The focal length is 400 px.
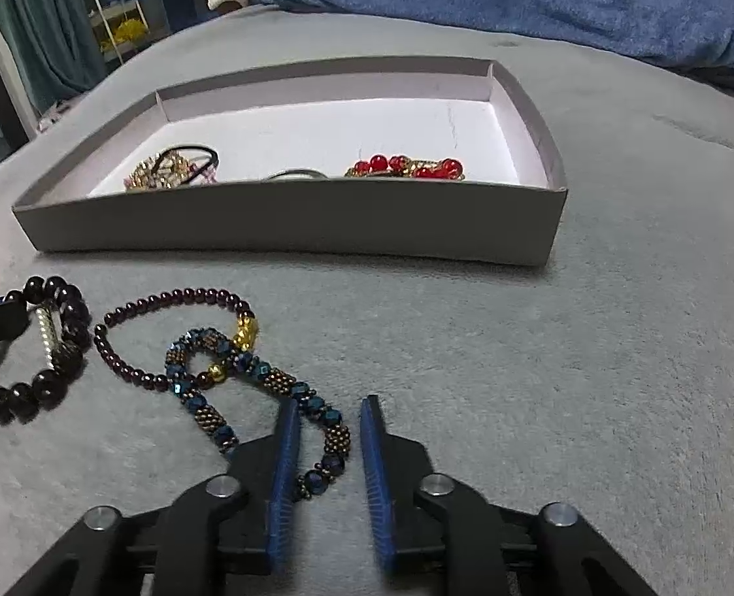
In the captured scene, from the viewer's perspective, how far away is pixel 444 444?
10.9 centimetres

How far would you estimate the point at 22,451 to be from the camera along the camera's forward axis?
0.340 ft

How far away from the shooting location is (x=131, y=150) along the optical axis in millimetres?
276

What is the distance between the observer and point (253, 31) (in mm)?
661

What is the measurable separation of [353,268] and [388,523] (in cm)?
10.8

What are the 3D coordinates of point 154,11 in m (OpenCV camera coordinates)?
(-1.053, -1.528, 1.486)

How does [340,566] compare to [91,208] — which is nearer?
[340,566]

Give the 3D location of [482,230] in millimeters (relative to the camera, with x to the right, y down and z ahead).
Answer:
(43, -25, 145)

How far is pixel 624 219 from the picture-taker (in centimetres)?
18.0

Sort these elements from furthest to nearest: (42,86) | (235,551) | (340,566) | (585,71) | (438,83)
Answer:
(42,86) → (585,71) → (438,83) → (340,566) → (235,551)

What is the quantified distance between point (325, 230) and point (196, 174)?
11.3cm

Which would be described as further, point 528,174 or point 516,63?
point 516,63

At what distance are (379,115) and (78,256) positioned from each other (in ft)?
0.709

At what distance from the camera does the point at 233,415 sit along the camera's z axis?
118 mm

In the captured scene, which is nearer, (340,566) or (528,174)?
(340,566)

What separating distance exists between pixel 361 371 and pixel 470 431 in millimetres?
40

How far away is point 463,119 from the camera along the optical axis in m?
0.253

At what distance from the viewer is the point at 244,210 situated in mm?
153

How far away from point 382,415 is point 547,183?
121mm

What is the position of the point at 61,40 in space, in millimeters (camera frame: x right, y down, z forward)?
(-1401, -1268, 1191)

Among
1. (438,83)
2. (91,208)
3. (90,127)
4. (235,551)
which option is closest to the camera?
(235,551)

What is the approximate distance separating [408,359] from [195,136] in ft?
0.839

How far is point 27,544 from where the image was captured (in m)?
0.078
